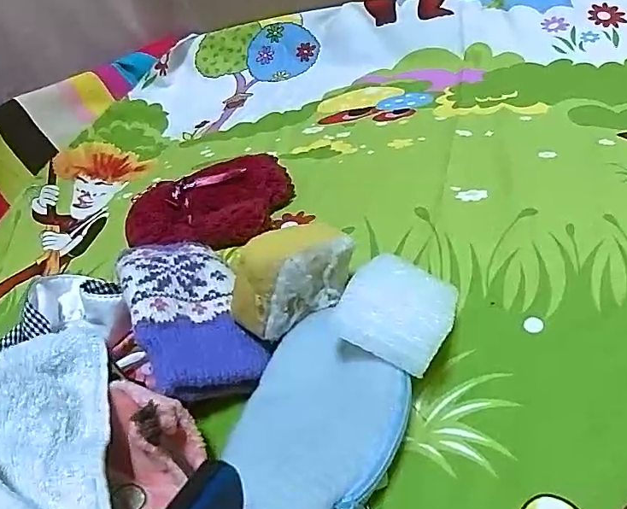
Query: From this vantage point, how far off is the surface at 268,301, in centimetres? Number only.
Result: 25.2
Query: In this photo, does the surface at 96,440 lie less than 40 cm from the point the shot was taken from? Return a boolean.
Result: true
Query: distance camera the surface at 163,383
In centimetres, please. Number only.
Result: 24.3
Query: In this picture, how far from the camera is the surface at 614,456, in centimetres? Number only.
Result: 18.0
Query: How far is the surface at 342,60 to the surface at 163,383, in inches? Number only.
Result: 19.1
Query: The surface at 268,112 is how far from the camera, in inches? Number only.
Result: 22.7
